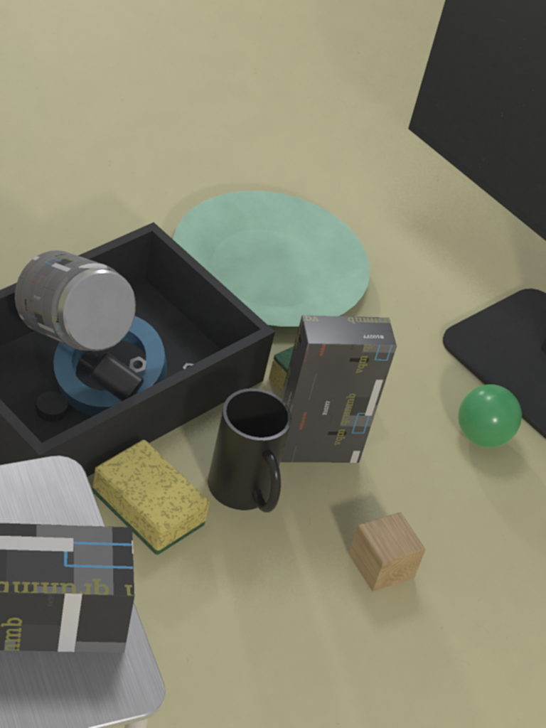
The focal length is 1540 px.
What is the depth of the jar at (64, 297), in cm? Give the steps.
Real span ≈ 12.6 cm
Edge pixels: (17, 281), (132, 321)
Apparent span = √((132 - 17)² + (321 - 281)²) = 122 px
Depth = focal length × real span / apparent span = 1540 × 12.6 / 122 = 159.0 cm
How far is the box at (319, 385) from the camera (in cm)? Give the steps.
Real span ≈ 9.5 cm
Edge pixels: (285, 377), (378, 401)
Apparent span = √((378 - 285)² + (401 - 377)²) = 96 px
Depth = focal length × real span / apparent span = 1540 × 9.5 / 96 = 152.4 cm
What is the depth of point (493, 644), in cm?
145.4
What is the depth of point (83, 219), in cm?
177.5
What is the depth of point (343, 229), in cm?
181.0
